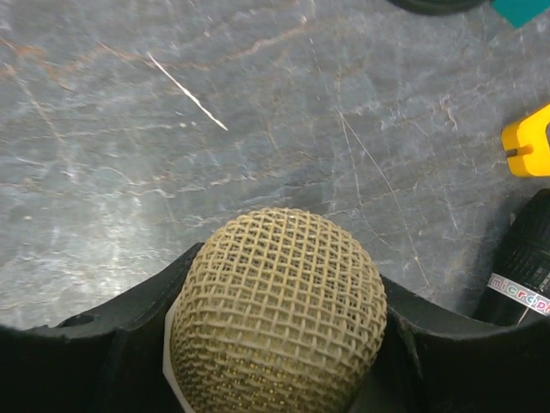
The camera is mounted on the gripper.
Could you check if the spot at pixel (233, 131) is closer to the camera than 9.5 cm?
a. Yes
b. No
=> b
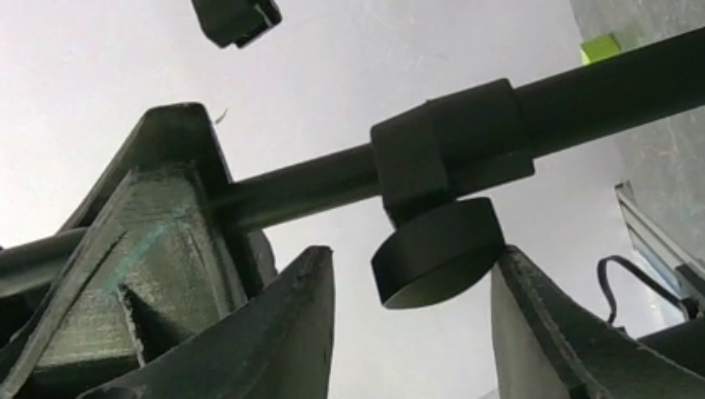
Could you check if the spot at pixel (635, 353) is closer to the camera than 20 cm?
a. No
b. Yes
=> b
